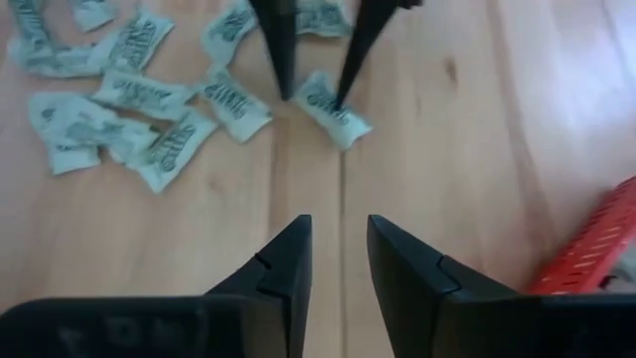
Operator: Looking at the image, does the red basket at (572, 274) sit to the right of the end effector? Yes or no?
Robot: yes
Operator: What distance along the pointing axis separates the jaws from the red basket? No need to be exact.
Robot: 35 millimetres more.
Operator: As viewed from the wrist camera, by how much is the red basket above or below the gripper's line? No need to be exact.
Robot: Roughly 44 millimetres down.
